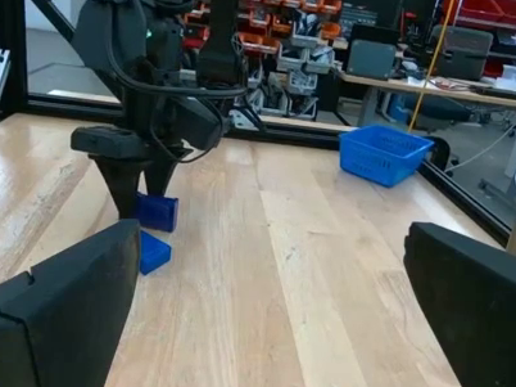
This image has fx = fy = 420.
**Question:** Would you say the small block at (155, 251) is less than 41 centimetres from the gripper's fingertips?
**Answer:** Yes.

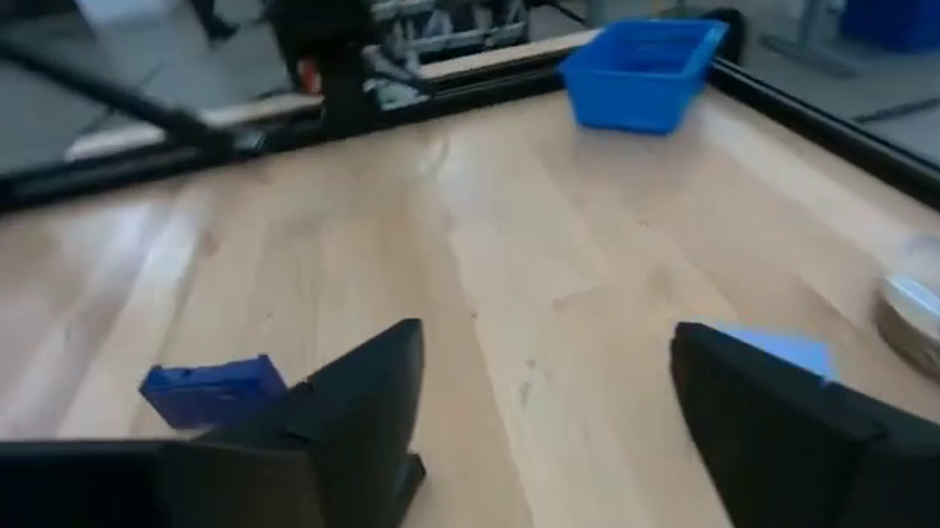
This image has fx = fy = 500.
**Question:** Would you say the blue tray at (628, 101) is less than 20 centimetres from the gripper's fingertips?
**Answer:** No.

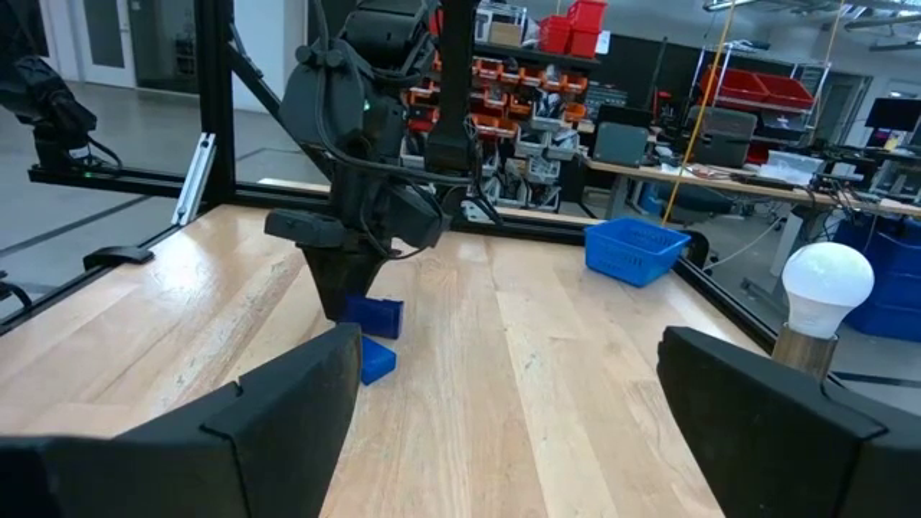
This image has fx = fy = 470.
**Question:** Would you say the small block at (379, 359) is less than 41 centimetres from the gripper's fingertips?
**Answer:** Yes.

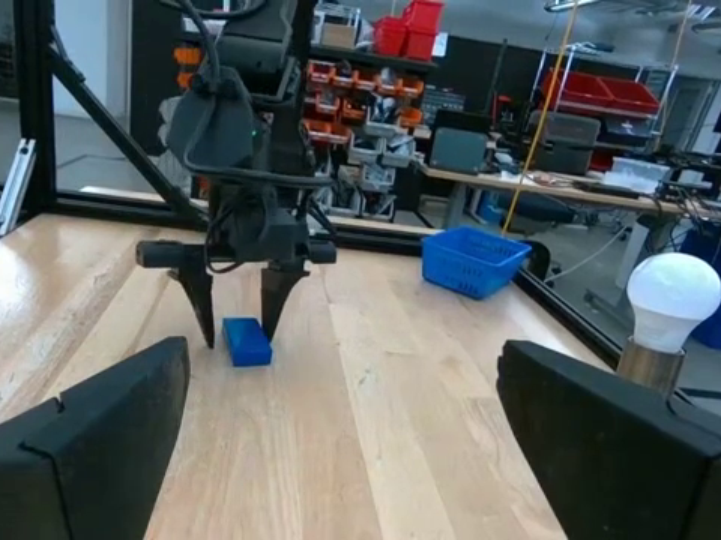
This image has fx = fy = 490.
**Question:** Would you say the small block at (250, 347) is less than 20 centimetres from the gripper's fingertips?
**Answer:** No.

